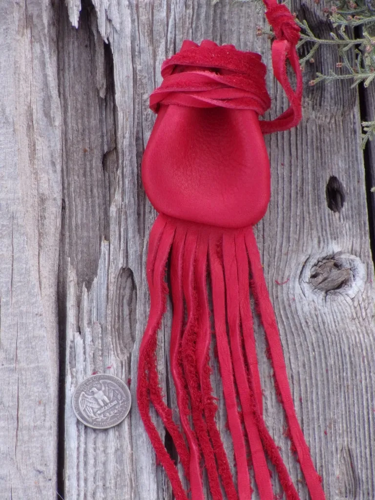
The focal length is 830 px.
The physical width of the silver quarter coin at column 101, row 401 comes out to 2.4 cm.
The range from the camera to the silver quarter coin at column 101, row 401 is 34.0 cm.
